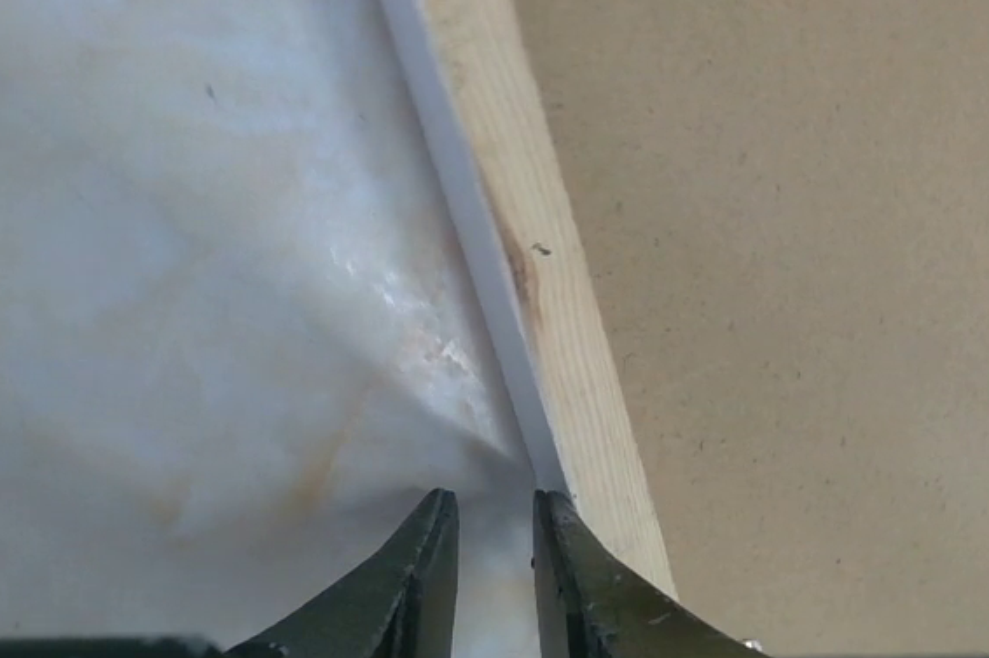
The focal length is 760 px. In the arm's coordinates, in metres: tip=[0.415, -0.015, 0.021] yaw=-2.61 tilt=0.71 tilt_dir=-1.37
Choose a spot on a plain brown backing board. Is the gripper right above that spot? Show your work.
Plain brown backing board: at (899, 184)
Going straight down, the gripper lands at: (489, 504)
Offset right in the image ≈ 0.093 m
Offset up in the image ≈ 0.066 m
Image right, in the arm's axes = (cos(yaw), sin(yaw)) = (cos(-2.61), sin(-2.61)) = (-0.862, -0.507)
Image up, in the arm's axes = (-sin(yaw), cos(yaw)) = (0.507, -0.862)
Move = offset right · image right + offset up · image up = 0.093 · (-0.862, -0.507) + 0.066 · (0.507, -0.862) = (-0.047, -0.104) m
Target = tip + move = (0.415, -0.015) + (-0.047, -0.104) = (0.368, -0.119) m
Length of the move = √((-0.047)² + (-0.104)²) = 0.114 m
Lined up (within 0.02 m)? 0.114 ≥ 0.02, so no
